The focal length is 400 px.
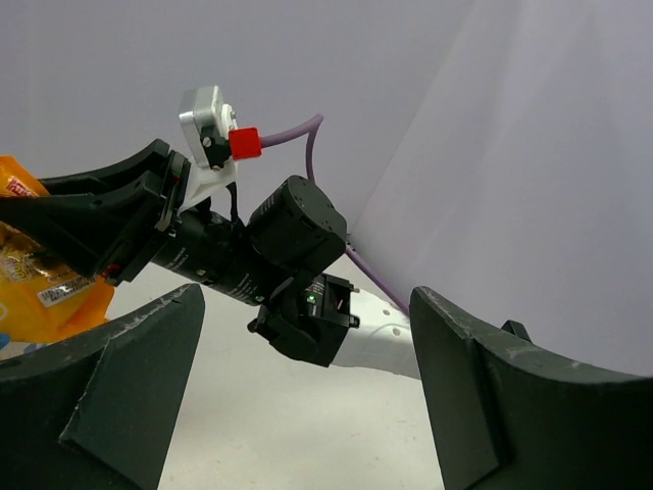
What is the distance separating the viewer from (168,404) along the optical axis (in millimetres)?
119

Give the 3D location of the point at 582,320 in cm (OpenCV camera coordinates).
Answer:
(50.9, 13.8, 76.7)

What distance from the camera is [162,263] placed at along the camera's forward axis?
11.72 inches

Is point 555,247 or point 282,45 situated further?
point 555,247

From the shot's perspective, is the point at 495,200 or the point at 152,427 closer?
the point at 152,427

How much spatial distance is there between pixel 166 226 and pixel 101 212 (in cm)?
4.4

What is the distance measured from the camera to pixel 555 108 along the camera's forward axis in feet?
2.543

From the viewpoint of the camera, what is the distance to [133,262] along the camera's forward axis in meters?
0.281

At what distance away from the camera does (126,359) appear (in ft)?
0.305

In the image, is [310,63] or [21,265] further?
[310,63]

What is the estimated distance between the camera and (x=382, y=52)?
0.856 meters

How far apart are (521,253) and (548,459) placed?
2.882ft

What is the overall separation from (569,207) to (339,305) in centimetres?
63.3

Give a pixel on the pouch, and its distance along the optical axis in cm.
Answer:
(31, 276), 27.8 cm

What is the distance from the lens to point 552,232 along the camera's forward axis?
2.614 ft

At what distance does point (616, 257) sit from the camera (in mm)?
714

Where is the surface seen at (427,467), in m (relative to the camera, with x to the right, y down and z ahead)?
(0.189, 0.380, 0.693)

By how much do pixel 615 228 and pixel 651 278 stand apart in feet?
0.329
